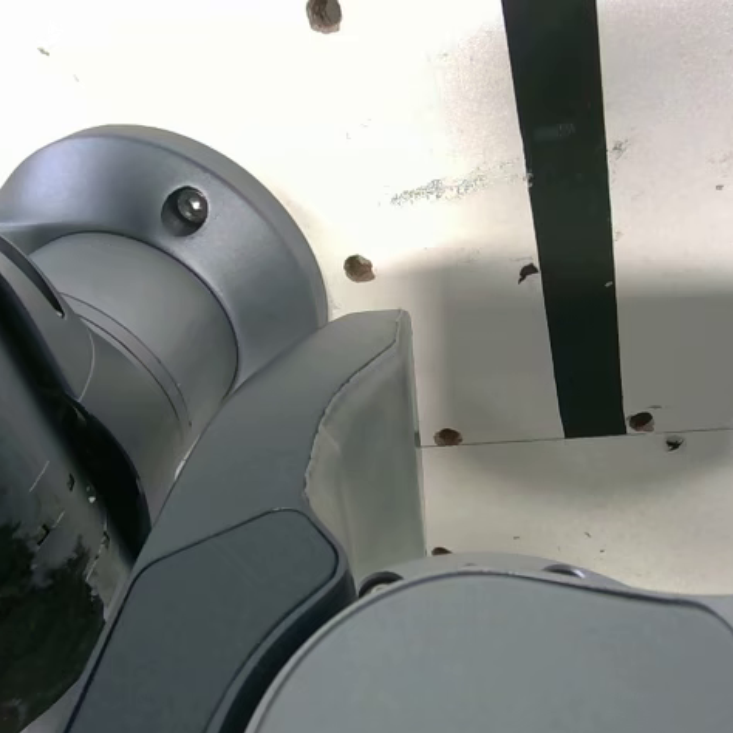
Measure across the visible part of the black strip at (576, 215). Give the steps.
Real size ≈ 1.9 cm
Edges: (533, 220), (609, 213)
Size in the image = sqrt((609 - 533)^2 + (220 - 213)^2) = 76 px
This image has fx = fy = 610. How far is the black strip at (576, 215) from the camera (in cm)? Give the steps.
Depth = focal length * real size / size in the image = 610 * 1.9 / 76 = 15.2 cm
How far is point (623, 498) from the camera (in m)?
0.218
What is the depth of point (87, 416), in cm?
11.9
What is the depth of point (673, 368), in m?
0.182
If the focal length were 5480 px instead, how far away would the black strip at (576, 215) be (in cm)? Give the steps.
Depth = focal length * real size / size in the image = 5480 * 1.9 / 76 = 137.0 cm
